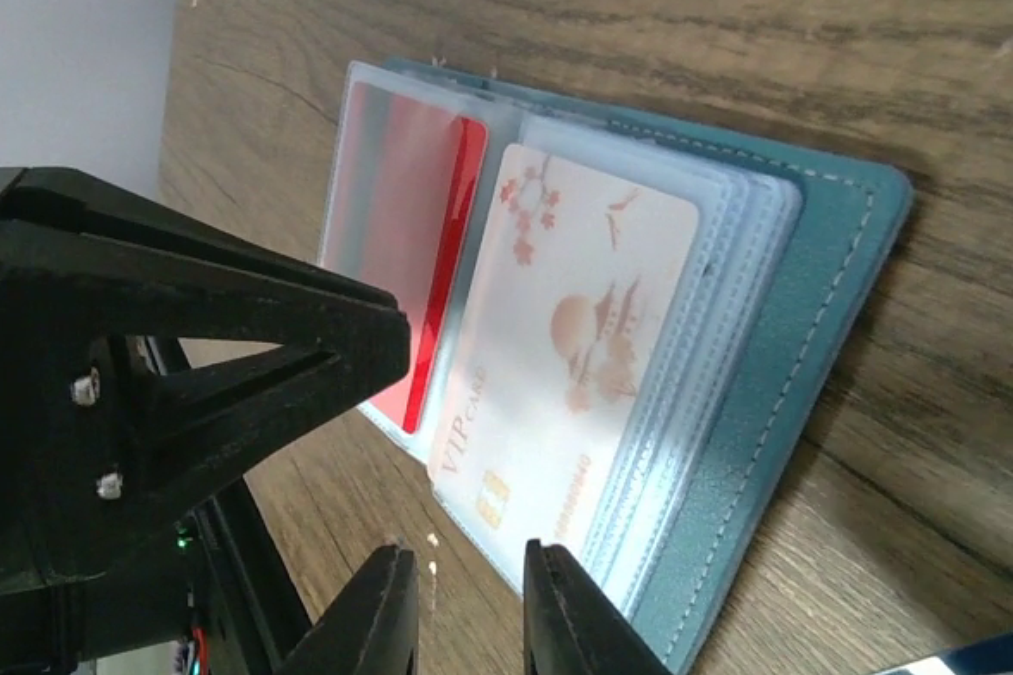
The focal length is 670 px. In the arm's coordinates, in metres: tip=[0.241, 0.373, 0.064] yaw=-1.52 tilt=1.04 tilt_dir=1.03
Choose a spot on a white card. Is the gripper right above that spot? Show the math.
White card: pixel (586, 247)
Spot straight below the gripper: (652, 545)
Error right in the image ≈ -0.010 m
Error up in the image ≈ 0.054 m
Image right, in the arm's axes = (cos(yaw), sin(yaw)) = (cos(-1.52), sin(-1.52)) = (0.051, -0.999)
Image up, in the arm's axes = (-sin(yaw), cos(yaw)) = (0.999, 0.051)
Move = error right × image right + error up × image up = -0.010 × (0.051, -0.999) + 0.054 × (0.999, 0.051) = (0.053, 0.013) m
Target = tip + move = (0.241, 0.373) + (0.053, 0.013) = (0.294, 0.386) m
Distance to move = √(0.053² + 0.013²) = 0.055 m
Lined up (within 0.02 m)? 0.055 ≥ 0.02, so no
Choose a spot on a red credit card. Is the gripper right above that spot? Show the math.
Red credit card: pixel (433, 147)
Spot straight below the gripper: (652, 545)
Error right in the image ≈ -0.057 m
Error up in the image ≈ 0.086 m
Image right, in the arm's axes = (cos(yaw), sin(yaw)) = (cos(-1.52), sin(-1.52)) = (0.051, -0.999)
Image up, in the arm's axes = (-sin(yaw), cos(yaw)) = (0.999, 0.051)
Move = error right × image right + error up × image up = -0.057 × (0.051, -0.999) + 0.086 × (0.999, 0.051) = (0.083, 0.061) m
Target = tip + move = (0.241, 0.373) + (0.083, 0.061) = (0.324, 0.434) m
Distance to move = √(0.083² + 0.061²) = 0.103 m
Lined up (within 0.02 m)? 0.103 ≥ 0.02, so no
